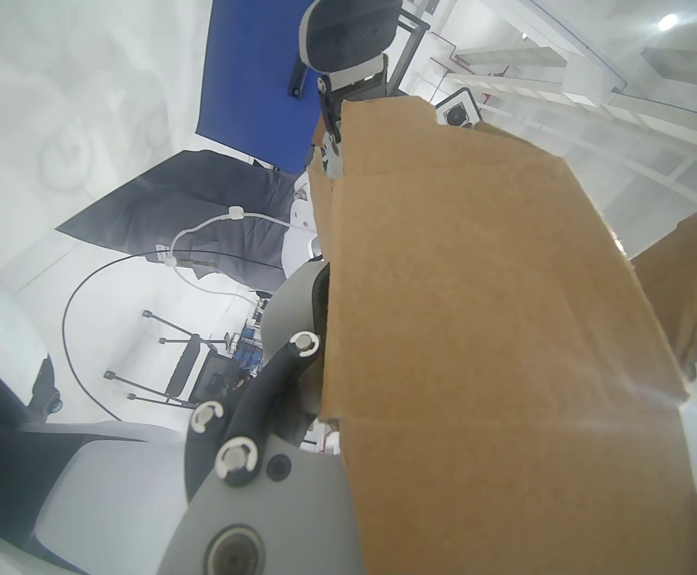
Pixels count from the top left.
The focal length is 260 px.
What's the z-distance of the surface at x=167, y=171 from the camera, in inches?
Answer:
29.1 in
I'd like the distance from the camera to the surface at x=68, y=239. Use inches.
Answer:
40.2 in
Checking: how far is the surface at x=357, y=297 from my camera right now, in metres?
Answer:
0.078 m
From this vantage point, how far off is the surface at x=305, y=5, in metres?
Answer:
0.362 m
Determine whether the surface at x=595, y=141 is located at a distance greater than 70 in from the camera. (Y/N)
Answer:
Y
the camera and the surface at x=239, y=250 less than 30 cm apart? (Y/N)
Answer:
N
